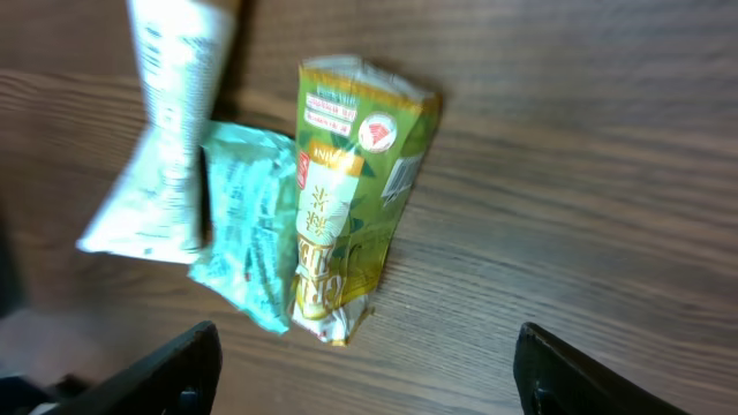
Relative to the camera, the spot at pixel [494, 95] sits at a depth of 16.7 cm.
Measured from the camera, the spot at pixel [121, 308] is 36.1 cm away.
Of the spot at pixel [305, 372] and the spot at pixel [529, 314], the more distant from the viewpoint is the spot at pixel [305, 372].
